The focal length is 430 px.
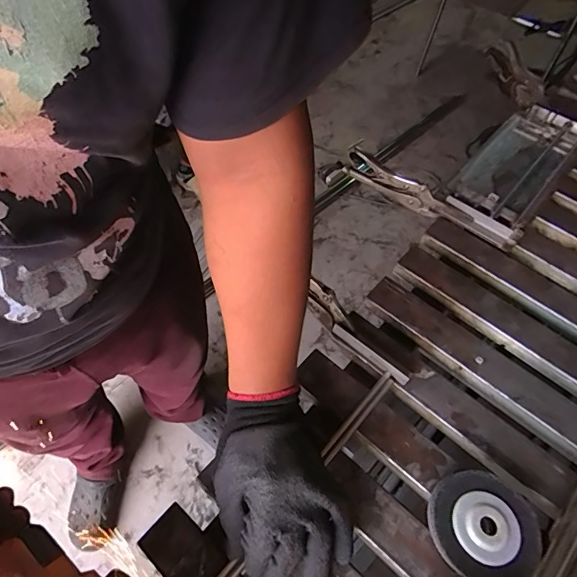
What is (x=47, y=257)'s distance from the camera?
28.2cm

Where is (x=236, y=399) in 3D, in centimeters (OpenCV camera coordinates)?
(-5.2, 11.0, 42.0)

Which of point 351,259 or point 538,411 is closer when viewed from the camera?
point 538,411

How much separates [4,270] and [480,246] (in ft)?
1.927

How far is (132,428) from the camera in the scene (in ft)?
4.173

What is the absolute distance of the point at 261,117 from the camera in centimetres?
27.9

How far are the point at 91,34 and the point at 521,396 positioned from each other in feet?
1.724

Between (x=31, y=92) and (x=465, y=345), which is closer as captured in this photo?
(x=31, y=92)

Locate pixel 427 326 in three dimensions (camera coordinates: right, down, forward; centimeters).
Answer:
(17.3, 4.7, 54.8)

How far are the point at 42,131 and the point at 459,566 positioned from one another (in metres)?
0.468

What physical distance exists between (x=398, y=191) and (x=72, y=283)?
500mm

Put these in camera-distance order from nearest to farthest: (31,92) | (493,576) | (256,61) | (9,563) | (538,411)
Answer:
(31,92) < (256,61) < (9,563) < (493,576) < (538,411)

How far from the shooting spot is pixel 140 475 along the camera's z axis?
1201mm

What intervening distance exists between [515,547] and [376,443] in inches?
5.70

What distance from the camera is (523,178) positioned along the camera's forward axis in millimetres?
696

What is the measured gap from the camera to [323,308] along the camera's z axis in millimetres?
535

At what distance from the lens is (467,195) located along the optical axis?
0.671m

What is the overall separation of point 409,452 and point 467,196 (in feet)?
1.311

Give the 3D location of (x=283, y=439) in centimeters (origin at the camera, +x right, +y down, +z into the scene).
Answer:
(-0.5, 14.2, 40.0)

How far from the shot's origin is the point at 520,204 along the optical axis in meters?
0.677

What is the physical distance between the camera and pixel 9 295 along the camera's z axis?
0.955ft

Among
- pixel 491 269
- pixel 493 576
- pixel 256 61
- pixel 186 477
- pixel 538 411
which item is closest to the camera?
pixel 256 61
